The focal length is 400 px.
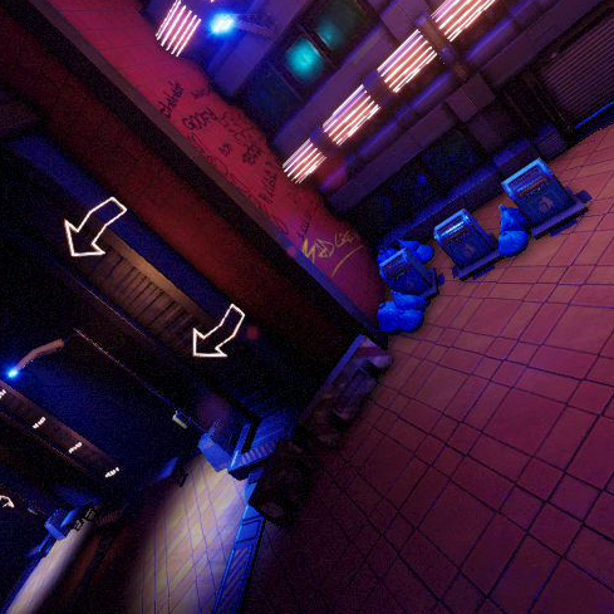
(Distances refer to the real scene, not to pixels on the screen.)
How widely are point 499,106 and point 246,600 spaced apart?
40.9ft

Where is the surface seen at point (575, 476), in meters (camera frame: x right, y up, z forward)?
(3.24, -2.05, 5.31)

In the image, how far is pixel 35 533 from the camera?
23.3 metres

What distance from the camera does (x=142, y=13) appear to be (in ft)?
32.4

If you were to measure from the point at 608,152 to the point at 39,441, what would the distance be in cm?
1994

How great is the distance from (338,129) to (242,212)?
394 centimetres

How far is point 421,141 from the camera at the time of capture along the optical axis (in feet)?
35.5

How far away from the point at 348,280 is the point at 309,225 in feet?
5.99

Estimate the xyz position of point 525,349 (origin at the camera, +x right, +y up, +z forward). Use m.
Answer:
(3.64, -0.69, 7.14)

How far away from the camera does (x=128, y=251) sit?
28.8 ft

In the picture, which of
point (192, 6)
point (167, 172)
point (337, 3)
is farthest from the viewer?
point (337, 3)

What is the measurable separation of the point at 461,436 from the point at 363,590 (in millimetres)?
2743

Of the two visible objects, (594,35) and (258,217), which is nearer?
(258,217)

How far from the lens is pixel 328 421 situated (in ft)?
29.6

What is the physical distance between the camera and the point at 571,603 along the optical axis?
454cm

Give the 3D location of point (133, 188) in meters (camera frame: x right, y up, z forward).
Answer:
(-4.03, 2.75, 8.87)

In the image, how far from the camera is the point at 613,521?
475 centimetres

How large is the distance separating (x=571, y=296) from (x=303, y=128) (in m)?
7.73

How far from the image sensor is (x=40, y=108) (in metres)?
8.09

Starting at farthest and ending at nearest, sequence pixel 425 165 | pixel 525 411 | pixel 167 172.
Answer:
pixel 425 165, pixel 167 172, pixel 525 411

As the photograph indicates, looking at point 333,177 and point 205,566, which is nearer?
point 205,566

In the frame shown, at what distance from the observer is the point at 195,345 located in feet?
33.4

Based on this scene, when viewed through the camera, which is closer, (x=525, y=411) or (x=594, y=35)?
(x=525, y=411)
